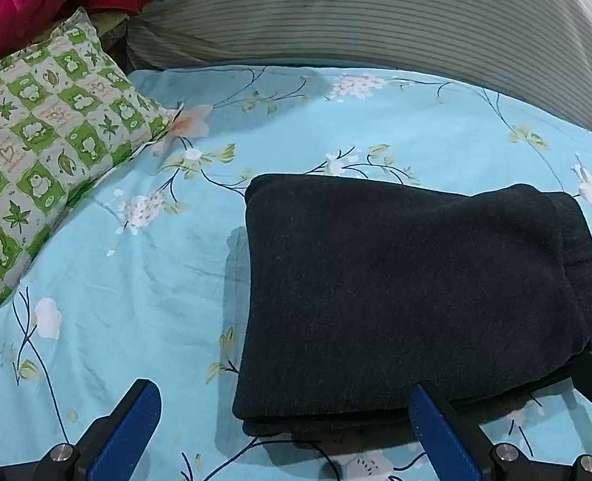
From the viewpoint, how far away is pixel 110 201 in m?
0.29

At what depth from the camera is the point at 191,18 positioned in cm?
45.2

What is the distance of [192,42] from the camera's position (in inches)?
18.74

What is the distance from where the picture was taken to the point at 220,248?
264 mm

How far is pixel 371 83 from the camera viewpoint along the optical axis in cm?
41.9

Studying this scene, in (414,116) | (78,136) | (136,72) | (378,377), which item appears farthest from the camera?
(136,72)

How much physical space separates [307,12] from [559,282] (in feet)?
1.54

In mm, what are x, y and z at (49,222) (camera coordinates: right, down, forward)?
(-240, -27, 261)

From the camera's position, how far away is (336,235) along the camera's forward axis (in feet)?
0.60

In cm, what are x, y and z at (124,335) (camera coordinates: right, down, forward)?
(-12.1, 6.3, 20.3)

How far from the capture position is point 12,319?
190mm

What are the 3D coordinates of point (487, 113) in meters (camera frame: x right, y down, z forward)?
(0.253, -0.179, 0.368)

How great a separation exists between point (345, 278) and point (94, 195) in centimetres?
27.3

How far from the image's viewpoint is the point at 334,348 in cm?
14.6

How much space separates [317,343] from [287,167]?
0.23 metres

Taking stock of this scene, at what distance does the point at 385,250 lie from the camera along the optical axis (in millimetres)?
175

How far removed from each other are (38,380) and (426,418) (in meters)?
0.24

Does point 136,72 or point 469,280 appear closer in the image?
point 469,280

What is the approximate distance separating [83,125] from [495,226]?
387 mm

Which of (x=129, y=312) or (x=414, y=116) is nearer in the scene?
(x=129, y=312)

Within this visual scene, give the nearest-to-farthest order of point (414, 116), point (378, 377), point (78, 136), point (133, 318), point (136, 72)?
point (378, 377) → point (133, 318) → point (78, 136) → point (414, 116) → point (136, 72)

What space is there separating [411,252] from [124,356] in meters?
0.19
